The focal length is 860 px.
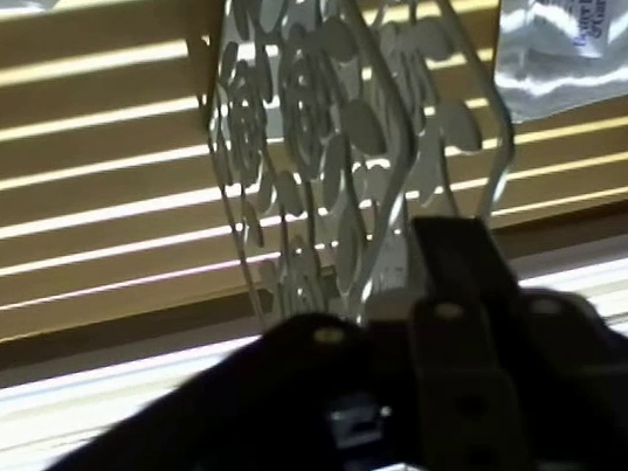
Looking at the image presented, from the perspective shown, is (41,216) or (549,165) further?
(549,165)

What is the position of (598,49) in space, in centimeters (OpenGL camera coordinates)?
(12.6, 8.3, -37.8)

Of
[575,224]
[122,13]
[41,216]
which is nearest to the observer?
[122,13]

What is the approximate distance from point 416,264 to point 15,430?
386mm

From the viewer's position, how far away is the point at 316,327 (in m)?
0.121

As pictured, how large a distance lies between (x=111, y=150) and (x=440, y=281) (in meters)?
0.265

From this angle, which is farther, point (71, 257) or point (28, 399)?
point (28, 399)

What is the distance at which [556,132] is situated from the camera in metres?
0.438

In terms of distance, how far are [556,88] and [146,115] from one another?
18.8 cm

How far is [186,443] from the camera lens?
0.326 feet

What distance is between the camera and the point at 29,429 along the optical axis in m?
0.479

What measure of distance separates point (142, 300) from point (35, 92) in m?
0.162

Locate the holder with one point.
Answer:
(305, 83)

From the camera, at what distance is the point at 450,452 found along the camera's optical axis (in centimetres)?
9.2

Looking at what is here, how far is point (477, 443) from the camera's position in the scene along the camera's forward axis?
94mm

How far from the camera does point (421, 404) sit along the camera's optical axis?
0.328ft

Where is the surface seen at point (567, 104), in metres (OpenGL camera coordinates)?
(0.122, 0.063, -0.410)

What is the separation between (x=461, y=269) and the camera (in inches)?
5.65
